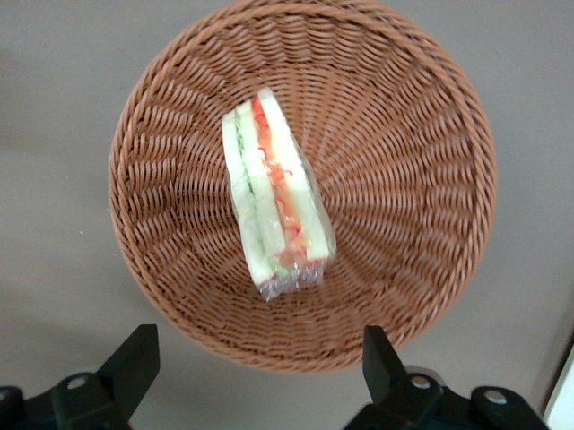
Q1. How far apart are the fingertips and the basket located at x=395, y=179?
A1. 0.186 m.

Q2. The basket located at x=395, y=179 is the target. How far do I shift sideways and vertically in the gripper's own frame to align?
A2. Right 0.102 m and up 0.064 m.

